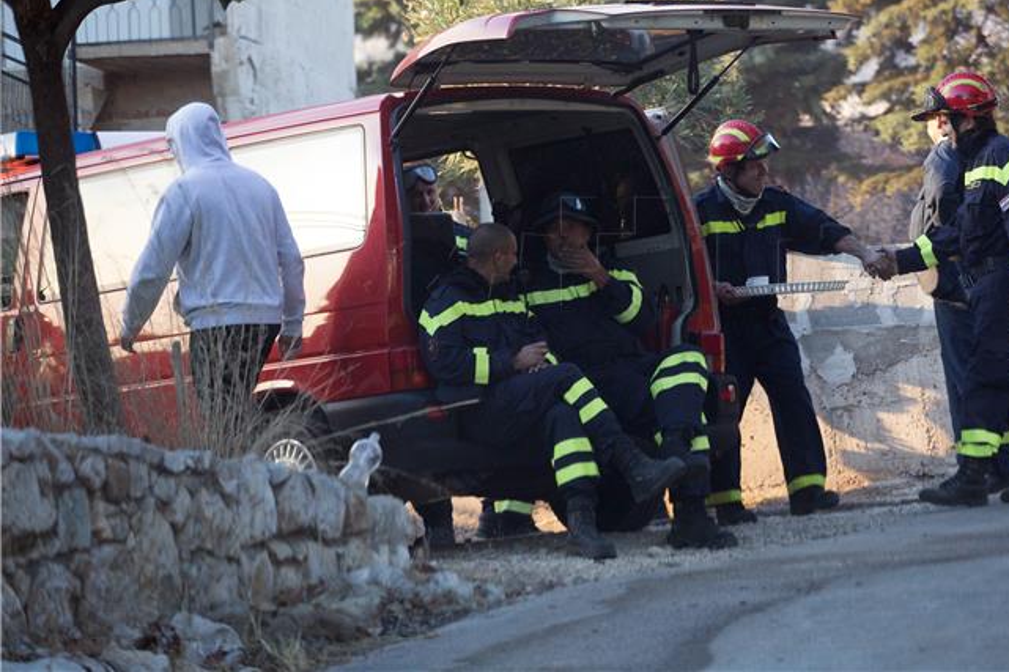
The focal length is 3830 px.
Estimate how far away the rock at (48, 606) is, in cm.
1019.5
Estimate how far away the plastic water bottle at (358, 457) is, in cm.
1383.6
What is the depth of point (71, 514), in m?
10.51
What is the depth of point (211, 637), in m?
11.12
